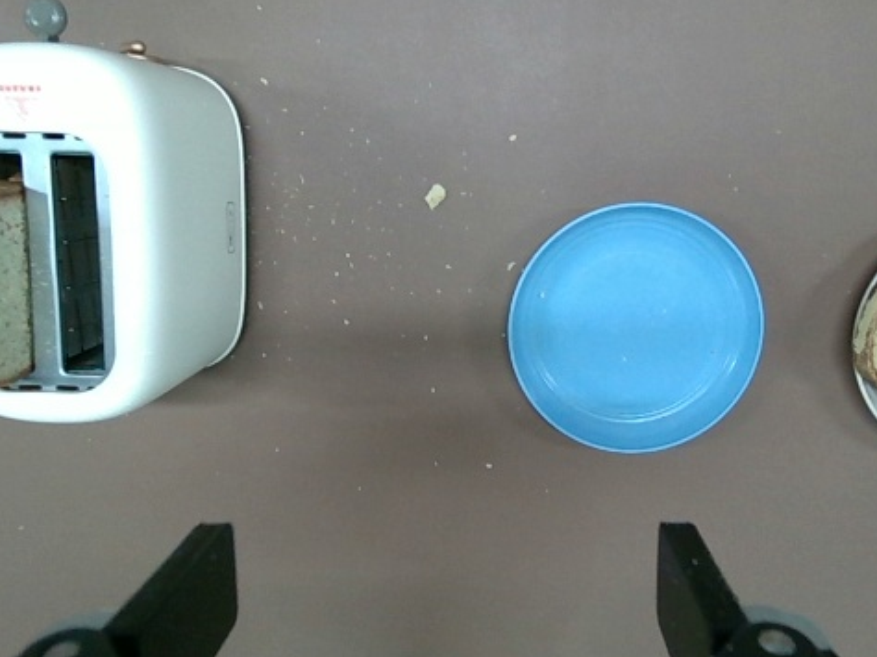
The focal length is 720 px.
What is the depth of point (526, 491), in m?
0.598
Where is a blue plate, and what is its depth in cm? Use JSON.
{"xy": [639, 306], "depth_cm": 56.9}
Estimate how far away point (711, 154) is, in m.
0.560
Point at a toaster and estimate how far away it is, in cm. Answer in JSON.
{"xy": [124, 148], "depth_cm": 40.2}
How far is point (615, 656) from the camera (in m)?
0.619
